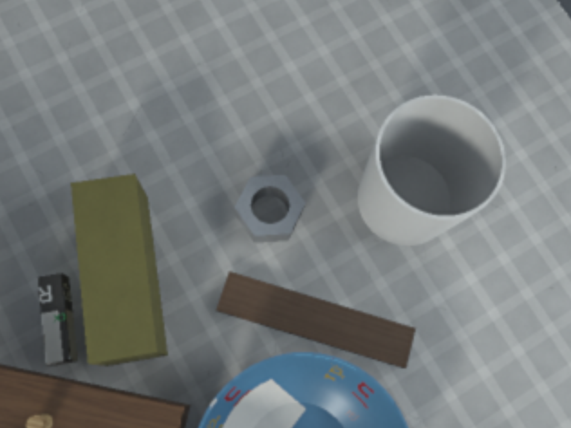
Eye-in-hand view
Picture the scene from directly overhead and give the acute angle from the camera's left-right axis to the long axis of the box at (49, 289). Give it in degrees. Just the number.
79
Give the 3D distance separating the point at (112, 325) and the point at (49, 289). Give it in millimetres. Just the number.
59
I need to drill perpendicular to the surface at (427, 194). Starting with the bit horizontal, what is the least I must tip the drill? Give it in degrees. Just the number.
90
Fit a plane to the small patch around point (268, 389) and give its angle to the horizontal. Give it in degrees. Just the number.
39
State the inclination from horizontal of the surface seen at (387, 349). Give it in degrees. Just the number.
1
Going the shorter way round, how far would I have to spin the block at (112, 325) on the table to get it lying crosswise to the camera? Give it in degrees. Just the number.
80
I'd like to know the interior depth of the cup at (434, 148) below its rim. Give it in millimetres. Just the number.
80
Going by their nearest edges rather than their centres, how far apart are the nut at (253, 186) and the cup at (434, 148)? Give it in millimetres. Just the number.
36
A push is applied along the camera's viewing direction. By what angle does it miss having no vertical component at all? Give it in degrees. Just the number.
74
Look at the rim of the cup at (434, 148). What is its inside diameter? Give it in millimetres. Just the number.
68
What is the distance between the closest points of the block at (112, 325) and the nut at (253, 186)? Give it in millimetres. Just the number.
54
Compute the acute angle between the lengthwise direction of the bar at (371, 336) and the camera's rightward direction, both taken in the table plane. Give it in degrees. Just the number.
17
